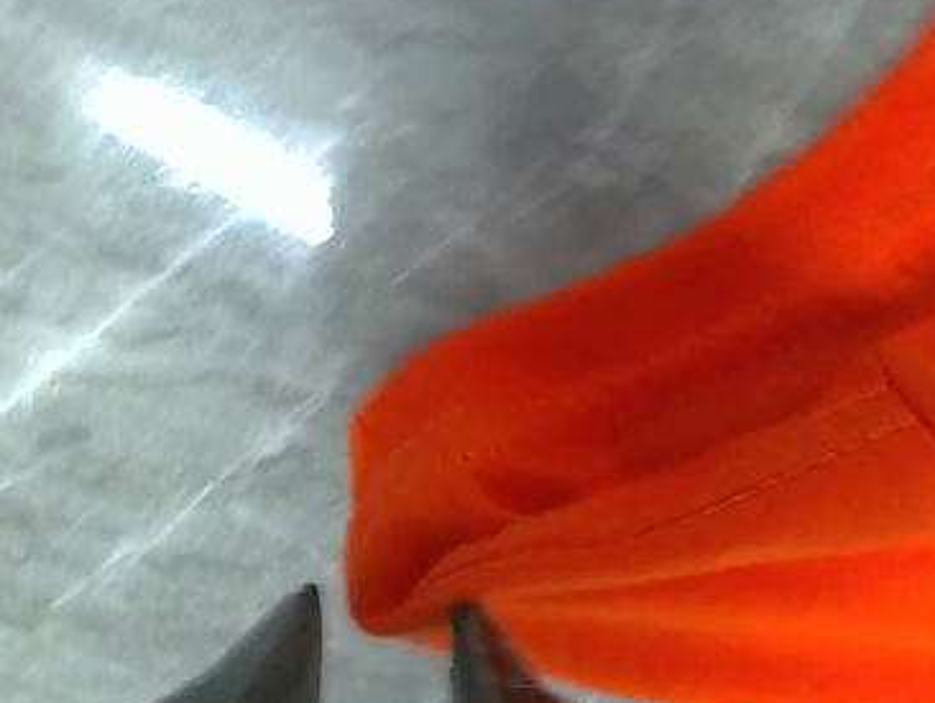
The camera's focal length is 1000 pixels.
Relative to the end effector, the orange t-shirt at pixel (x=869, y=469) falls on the right.
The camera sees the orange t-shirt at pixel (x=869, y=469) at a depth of 166 mm.
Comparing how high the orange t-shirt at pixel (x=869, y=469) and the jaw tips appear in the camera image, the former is higher.
